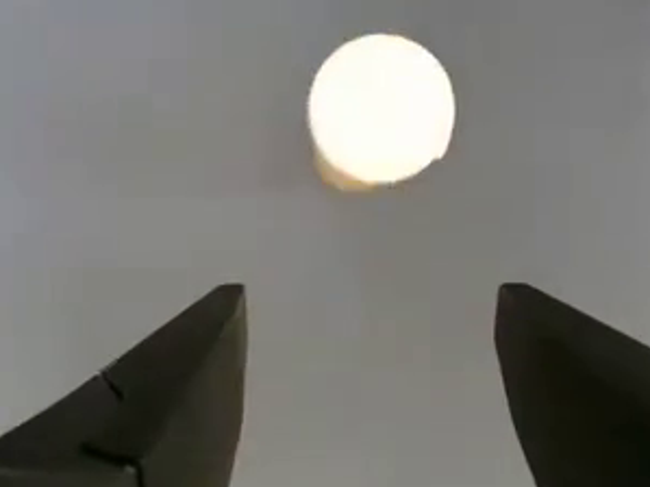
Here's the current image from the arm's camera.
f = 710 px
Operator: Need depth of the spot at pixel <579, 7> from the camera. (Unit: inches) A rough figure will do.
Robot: 7
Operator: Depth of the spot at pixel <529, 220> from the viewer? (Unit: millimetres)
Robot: 189
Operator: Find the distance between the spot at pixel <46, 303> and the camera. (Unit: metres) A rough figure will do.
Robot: 0.19
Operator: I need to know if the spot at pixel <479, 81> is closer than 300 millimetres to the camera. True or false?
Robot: True.
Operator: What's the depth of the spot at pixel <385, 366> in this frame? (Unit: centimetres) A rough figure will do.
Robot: 19
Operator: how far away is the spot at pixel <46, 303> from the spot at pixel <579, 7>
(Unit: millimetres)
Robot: 163
